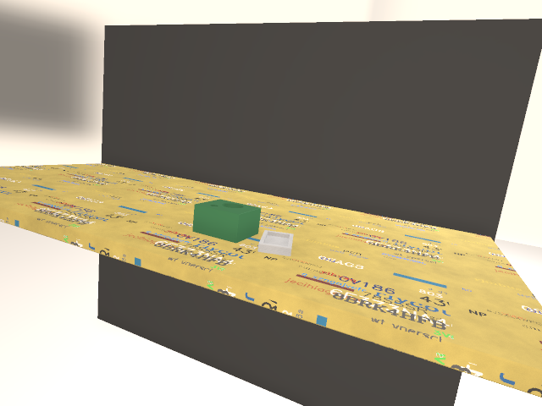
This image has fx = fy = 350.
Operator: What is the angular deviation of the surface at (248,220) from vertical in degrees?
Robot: 0 deg
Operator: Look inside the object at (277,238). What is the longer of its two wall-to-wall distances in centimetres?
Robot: 8.0 centimeters
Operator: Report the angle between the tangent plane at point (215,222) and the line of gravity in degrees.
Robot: 0 deg
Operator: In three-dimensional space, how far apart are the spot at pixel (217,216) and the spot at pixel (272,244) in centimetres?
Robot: 11.6 centimeters
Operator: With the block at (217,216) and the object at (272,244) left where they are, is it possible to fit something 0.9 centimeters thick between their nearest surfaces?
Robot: yes
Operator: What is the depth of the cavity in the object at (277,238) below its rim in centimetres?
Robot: 0.8 centimeters
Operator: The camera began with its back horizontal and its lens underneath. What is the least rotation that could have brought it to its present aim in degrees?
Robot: 79 deg
